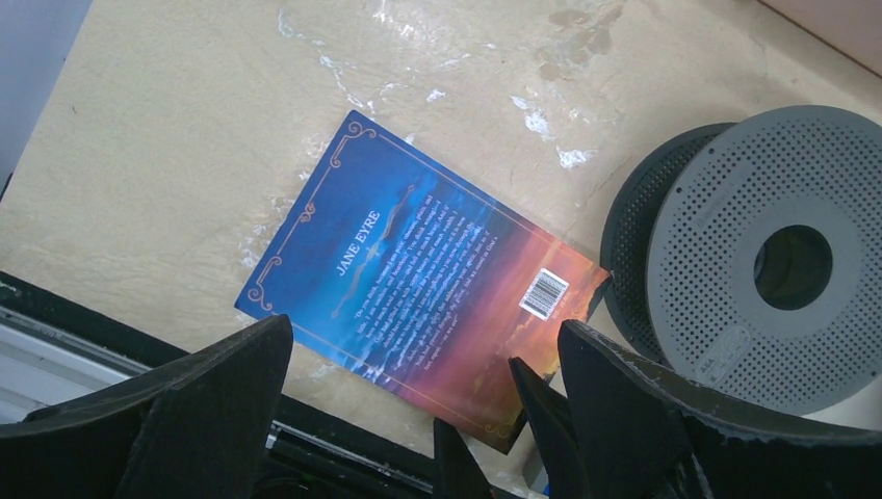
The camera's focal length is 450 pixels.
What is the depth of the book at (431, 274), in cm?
29.7
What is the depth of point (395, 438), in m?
0.338
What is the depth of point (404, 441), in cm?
33.9
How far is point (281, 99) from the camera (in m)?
0.301
